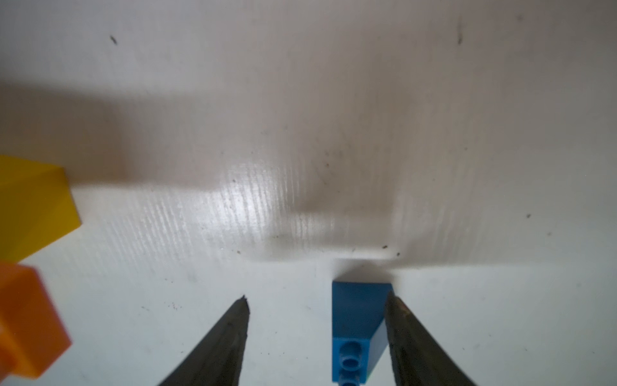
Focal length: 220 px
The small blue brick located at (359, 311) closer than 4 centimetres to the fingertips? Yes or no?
Yes.
